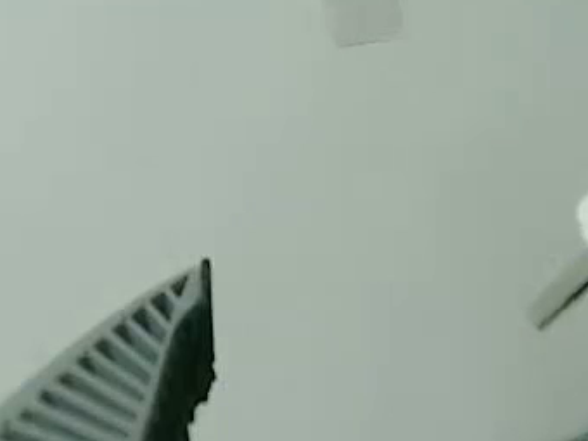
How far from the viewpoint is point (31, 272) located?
51.5 cm

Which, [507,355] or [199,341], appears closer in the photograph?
[199,341]

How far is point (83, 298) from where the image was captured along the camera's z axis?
524 millimetres

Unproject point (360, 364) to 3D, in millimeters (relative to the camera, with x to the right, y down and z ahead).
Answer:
(47, 102, 570)

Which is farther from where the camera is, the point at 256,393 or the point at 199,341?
the point at 256,393

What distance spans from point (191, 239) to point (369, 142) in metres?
0.139

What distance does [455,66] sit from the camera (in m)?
0.537

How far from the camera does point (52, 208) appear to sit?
51.0 centimetres

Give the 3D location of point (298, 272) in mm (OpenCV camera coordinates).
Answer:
(3, 36, 548)

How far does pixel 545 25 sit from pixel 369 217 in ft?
0.602

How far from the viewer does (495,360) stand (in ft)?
1.923

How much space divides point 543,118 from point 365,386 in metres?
0.230

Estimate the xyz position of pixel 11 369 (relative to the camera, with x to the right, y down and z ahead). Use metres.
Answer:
(-0.184, 0.096, 0.523)

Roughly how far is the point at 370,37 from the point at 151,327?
1.455ft

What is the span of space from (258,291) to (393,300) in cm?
9.7

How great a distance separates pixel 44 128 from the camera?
50.1 centimetres

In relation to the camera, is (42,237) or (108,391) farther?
(42,237)

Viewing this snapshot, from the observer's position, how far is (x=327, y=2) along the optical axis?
1.689ft

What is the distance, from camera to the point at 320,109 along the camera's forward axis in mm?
529

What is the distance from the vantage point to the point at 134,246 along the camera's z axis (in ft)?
1.720

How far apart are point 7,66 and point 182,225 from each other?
0.151m
